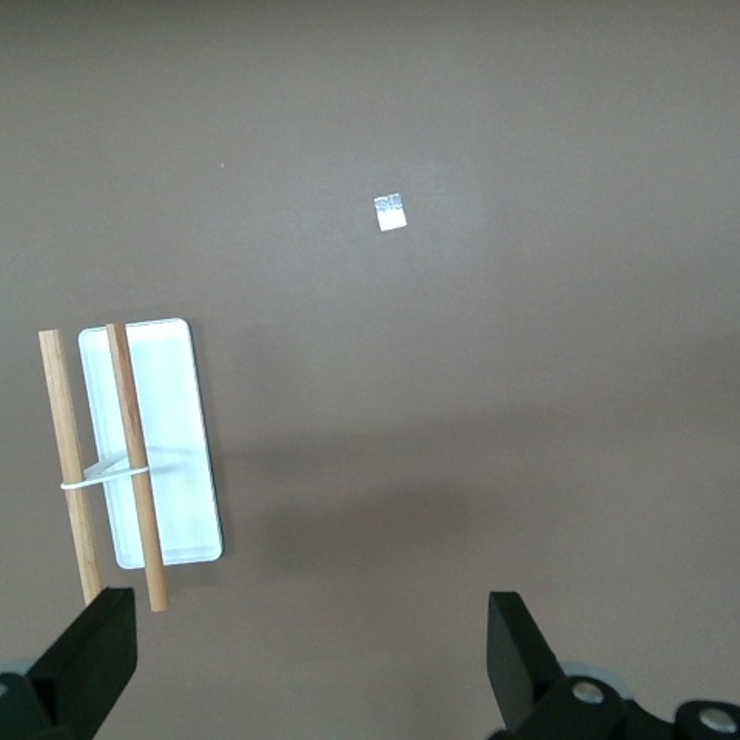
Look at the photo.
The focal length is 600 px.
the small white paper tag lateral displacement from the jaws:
4.4 cm right
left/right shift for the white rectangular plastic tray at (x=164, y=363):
16.8 cm left
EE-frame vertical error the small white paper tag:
18.6 cm up
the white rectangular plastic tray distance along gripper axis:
40.7 cm
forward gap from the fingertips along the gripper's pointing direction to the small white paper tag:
40.2 cm
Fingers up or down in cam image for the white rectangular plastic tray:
Up
